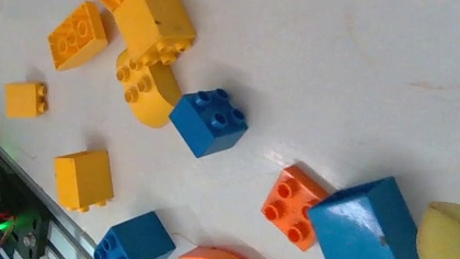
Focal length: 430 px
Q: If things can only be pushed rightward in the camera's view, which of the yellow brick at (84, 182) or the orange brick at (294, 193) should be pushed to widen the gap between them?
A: The orange brick
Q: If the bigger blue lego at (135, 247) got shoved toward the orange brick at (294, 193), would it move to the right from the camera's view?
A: Yes
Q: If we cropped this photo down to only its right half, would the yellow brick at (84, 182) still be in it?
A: No
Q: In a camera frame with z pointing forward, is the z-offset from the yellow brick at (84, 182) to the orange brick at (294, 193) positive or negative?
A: Negative
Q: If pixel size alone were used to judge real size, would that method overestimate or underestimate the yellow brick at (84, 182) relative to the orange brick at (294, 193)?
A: Underestimate
